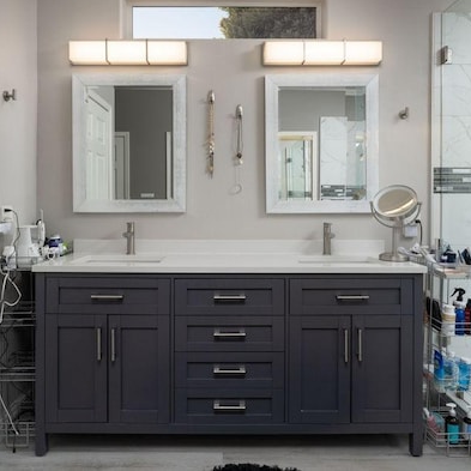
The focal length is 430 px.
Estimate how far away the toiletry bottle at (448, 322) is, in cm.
214.5
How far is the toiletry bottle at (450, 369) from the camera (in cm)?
217.8
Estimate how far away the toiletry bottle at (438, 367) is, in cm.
221.9
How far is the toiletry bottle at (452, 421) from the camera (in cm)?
210.4
